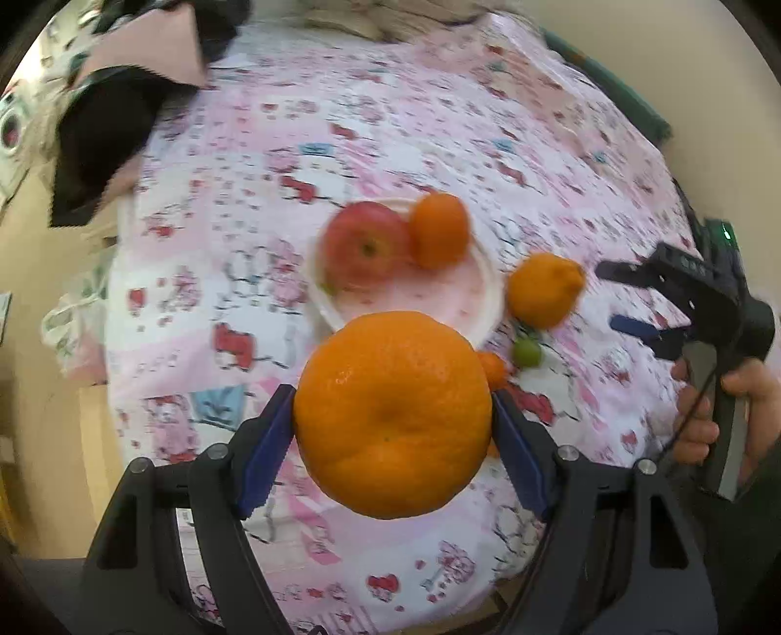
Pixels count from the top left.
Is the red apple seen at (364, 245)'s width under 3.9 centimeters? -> No.
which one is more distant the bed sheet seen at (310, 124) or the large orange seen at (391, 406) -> The bed sheet.
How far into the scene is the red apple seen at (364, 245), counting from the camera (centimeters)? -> About 24.4 centimeters.
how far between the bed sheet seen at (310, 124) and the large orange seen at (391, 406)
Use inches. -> About 18.3 inches.
